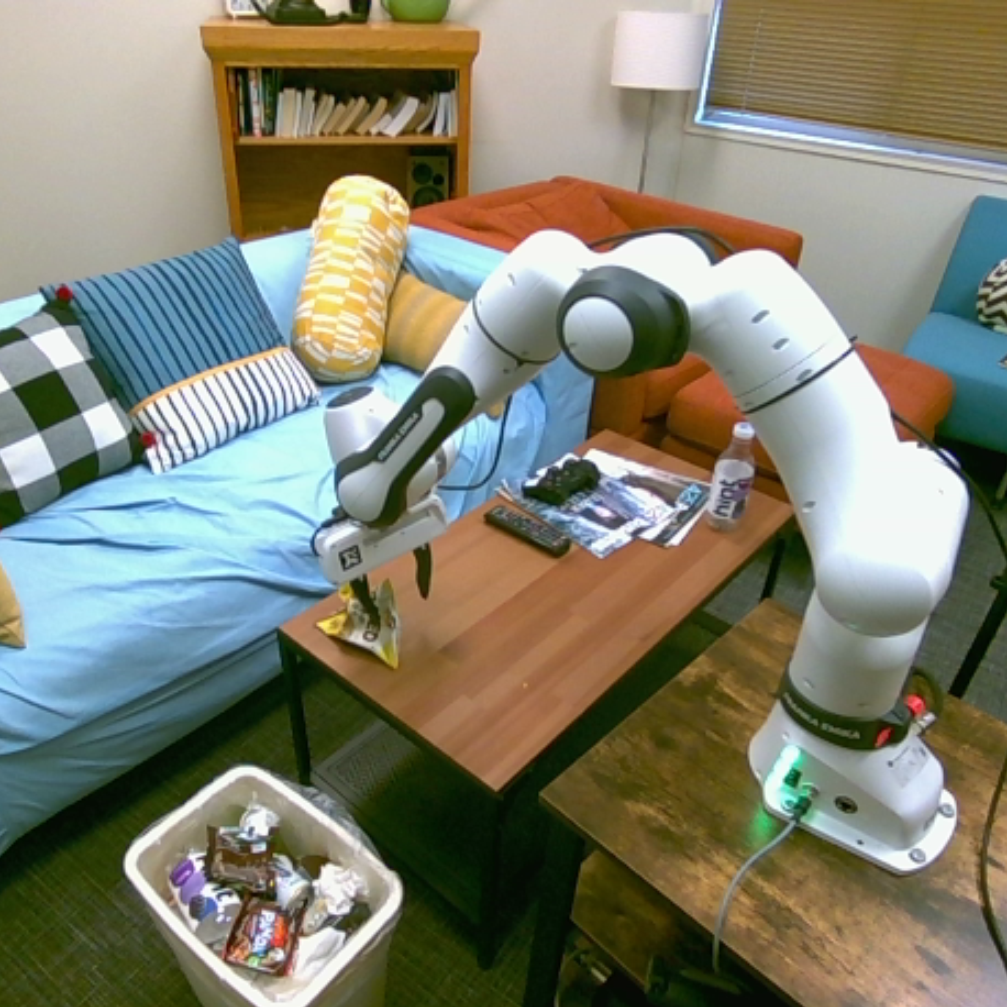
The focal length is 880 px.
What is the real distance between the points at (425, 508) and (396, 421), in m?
0.292
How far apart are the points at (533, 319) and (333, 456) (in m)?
0.381
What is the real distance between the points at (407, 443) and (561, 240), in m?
0.275
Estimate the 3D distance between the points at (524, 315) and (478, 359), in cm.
7.4
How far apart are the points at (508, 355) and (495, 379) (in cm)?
3.1
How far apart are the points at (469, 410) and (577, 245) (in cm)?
20.2
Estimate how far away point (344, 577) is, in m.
1.220
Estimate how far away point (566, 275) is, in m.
0.854
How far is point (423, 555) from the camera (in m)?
1.293
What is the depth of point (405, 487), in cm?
102.2
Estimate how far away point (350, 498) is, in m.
1.049
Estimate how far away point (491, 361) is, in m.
0.928
